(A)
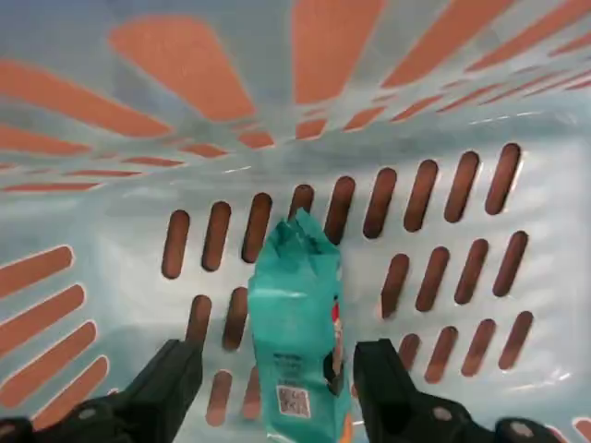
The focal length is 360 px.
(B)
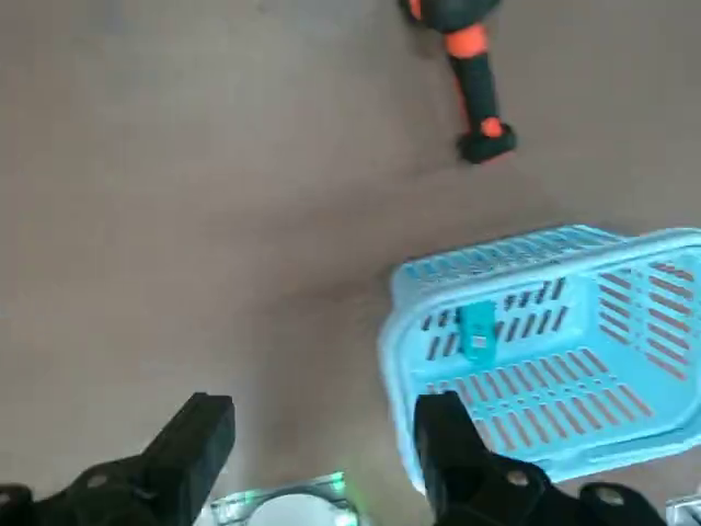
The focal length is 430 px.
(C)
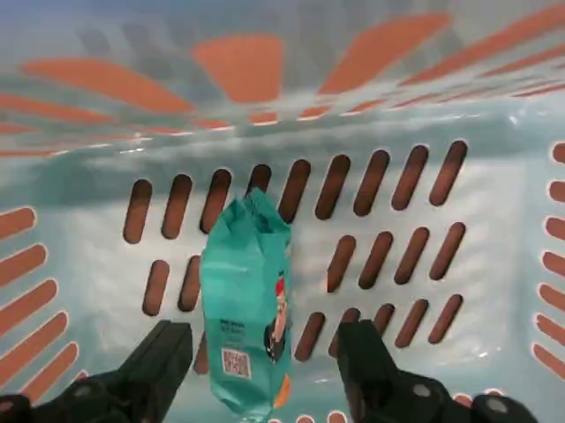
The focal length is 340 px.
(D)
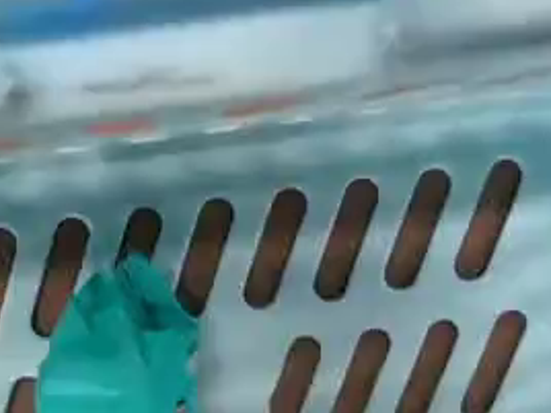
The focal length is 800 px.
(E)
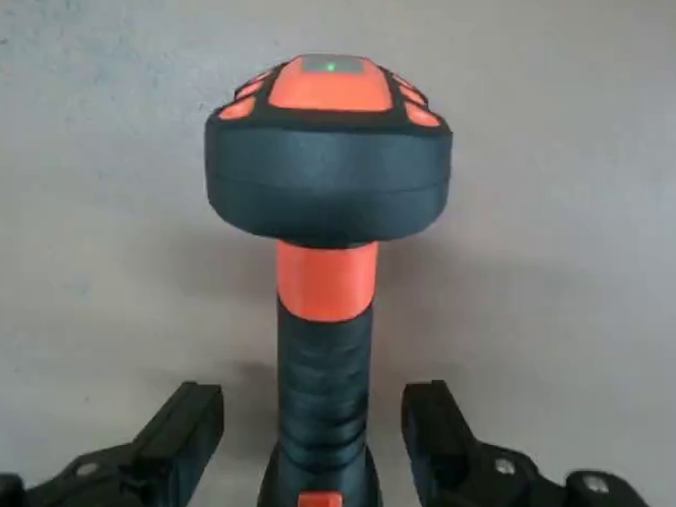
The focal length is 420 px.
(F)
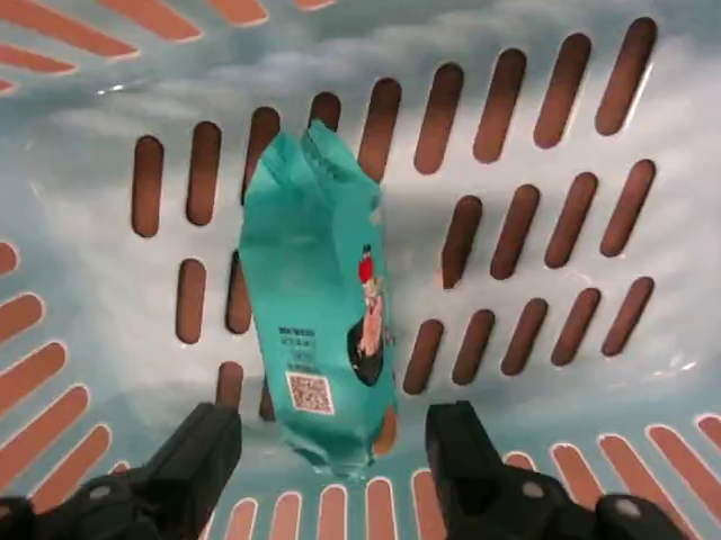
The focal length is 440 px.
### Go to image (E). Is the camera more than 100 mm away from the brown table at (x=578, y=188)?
yep

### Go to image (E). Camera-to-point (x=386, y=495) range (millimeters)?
211 mm

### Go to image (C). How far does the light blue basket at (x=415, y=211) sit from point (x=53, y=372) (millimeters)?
211 mm

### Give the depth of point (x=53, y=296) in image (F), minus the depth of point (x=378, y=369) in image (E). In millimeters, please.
-41 mm

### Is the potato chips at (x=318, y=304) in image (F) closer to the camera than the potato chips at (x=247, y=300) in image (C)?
yep

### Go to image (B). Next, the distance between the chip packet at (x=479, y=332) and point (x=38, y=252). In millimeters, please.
517 mm

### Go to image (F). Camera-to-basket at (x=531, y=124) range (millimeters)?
152 mm

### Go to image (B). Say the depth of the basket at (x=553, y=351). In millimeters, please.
559 mm

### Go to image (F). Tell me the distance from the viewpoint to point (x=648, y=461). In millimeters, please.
169 mm

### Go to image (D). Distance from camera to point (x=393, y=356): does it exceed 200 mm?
yep

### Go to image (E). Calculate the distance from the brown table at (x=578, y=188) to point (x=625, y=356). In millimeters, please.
86 mm

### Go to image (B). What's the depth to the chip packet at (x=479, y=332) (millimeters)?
508 mm

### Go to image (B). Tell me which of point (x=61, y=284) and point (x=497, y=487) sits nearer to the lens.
point (x=497, y=487)

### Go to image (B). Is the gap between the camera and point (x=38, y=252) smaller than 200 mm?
nope

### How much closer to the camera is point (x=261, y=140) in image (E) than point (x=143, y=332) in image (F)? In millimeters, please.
81 mm

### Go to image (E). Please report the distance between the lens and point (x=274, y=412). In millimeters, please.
204 mm

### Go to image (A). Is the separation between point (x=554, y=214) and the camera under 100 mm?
nope

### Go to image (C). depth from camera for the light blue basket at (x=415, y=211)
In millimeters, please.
193 mm

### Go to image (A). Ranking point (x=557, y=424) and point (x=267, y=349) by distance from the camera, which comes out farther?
point (x=557, y=424)

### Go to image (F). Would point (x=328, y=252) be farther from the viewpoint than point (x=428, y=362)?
nope

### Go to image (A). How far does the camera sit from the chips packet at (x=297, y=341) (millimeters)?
154 mm

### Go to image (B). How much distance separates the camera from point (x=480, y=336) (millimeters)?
509 mm

